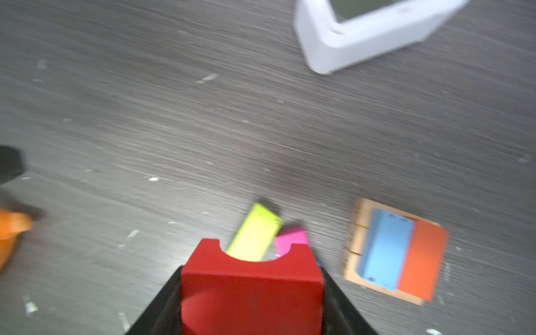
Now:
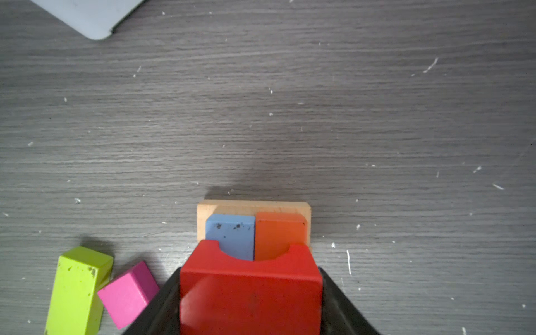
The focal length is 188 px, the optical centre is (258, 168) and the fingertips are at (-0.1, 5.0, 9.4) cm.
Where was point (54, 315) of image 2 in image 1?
[234, 249]
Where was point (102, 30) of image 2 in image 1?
[324, 69]
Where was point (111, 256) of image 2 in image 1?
[278, 216]
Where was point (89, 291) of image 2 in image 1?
[269, 236]
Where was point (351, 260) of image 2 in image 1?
[448, 271]
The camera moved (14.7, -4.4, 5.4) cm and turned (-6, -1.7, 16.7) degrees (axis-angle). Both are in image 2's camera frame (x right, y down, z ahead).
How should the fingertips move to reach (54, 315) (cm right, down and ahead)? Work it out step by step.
Match in image 1: (234, 249)
Lens distortion: small
Corrected for the turn = (234, 249) rotated by (6, 1.7, -16.7) degrees = (261, 229)
Shift in x = 261 - 54 = 207 px
Pixels from centre = 261 - 258 = 3 px
Depth = (focal length × move right - pixels from centre × move ahead) / shift = (188 × 14.7 - 3 × 5.4) / 207 = (2763.6 - 16.2) / 207 = 2747.4 / 207 = 13.3 cm
Right of the camera ≈ -14.6 cm
Down from the camera ≈ 9.9 cm
From the fingertips = (right, down, depth) - fingertips = (-14.6, 9.9, 13.3) - (-0.1, 5.0, 9.4) = (-14.5, 4.9, 3.9) cm
Between the fingers? no
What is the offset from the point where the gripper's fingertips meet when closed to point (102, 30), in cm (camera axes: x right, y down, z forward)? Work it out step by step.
Match in image 1: (324, 69)
Lens distortion: small
Corrected for the turn = (324, 69) rotated by (6, 1.7, -16.7) degrees = (298, 24)
Shift in x = 298 - 102 = 196 px
Pixels from centre = 298 - 258 = 40 px
Depth = (focal length × move right - pixels from centre × move ahead) / shift = (188 × 14.7 - 40 × 5.4) / 196 = (2763.6 - 216) / 196 = 2547.6 / 196 = 13.0 cm
Right of the camera ≈ -10.8 cm
Down from the camera ≈ -9.0 cm
From the fingertips = (right, down, depth) - fingertips = (-10.8, -9.0, 13.0) - (-0.1, 5.0, 9.4) = (-10.7, -14.0, 3.6) cm
Between the fingers? no
